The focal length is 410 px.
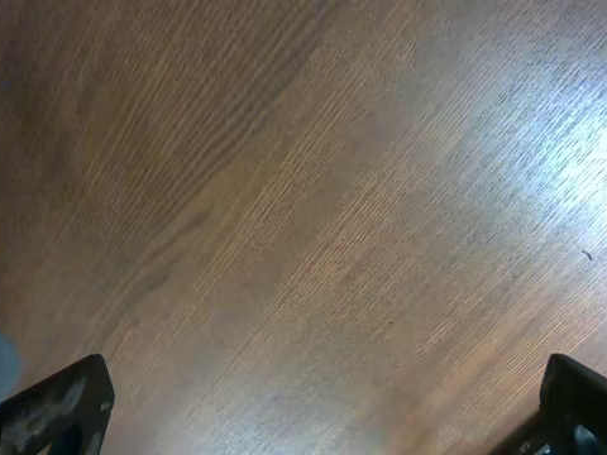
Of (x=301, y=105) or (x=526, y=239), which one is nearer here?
(x=301, y=105)

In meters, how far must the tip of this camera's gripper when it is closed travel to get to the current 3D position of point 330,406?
0.254

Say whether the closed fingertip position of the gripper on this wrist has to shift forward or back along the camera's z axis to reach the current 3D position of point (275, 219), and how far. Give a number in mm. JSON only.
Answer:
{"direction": "forward", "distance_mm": 169}

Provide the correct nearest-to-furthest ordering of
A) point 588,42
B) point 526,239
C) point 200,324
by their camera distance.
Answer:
point 588,42
point 526,239
point 200,324

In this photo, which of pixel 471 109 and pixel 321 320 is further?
pixel 321 320

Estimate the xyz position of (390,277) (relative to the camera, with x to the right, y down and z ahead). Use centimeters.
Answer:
(6.0, 3.4, 27.9)

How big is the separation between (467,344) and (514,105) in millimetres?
174

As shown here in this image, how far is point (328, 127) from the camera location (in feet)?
0.790

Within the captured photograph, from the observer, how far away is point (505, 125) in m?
0.238

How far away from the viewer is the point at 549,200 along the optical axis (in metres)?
0.256

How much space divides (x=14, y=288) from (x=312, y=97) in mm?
235

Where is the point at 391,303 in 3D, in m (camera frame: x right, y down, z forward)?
(0.063, 0.054, 0.287)

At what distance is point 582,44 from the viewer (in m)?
0.221

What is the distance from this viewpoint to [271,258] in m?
0.274

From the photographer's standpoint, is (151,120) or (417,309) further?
(417,309)

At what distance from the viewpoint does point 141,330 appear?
11.71 inches

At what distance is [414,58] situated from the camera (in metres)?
0.226

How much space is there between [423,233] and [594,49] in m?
0.144

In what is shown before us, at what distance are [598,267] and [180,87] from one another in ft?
0.985

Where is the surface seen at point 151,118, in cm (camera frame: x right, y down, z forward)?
(-8.7, -6.3, 24.2)

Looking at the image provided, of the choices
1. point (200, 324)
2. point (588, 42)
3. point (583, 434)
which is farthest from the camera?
point (200, 324)

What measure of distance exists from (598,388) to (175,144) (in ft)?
0.761

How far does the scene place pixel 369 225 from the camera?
0.867ft

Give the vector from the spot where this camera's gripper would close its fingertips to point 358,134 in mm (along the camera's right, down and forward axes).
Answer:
(27, -90, 147)

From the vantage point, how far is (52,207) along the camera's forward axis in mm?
263

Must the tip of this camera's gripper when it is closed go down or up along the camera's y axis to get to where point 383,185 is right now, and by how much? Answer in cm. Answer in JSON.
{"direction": "up", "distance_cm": 6.1}

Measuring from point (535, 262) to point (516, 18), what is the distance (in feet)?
0.515
